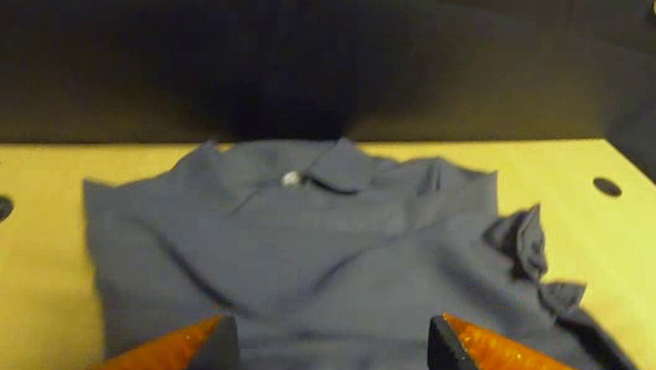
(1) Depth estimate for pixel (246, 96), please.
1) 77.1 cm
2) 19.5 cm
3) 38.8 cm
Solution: 3
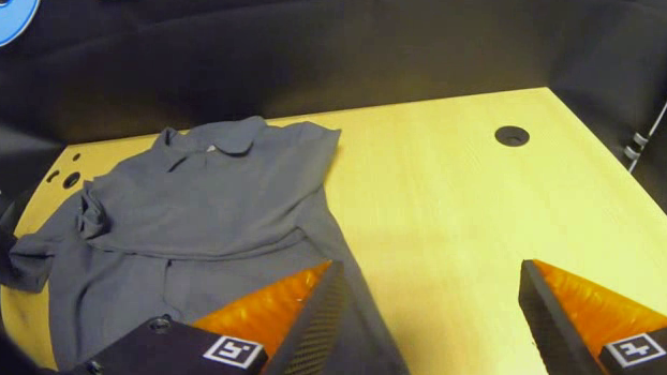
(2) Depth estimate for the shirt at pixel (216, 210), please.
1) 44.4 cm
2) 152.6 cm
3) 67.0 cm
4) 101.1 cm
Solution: 1
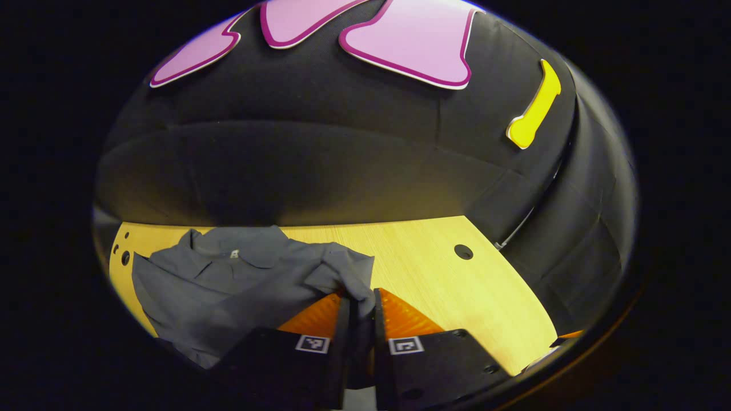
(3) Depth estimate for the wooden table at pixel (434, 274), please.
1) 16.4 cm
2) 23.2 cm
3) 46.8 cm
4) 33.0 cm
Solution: 4
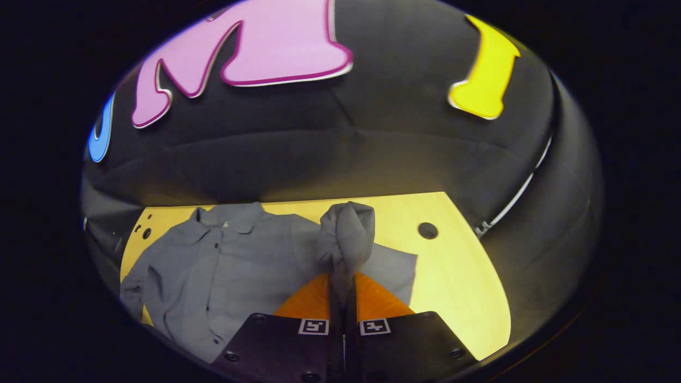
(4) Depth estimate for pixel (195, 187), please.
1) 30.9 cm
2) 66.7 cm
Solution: 1
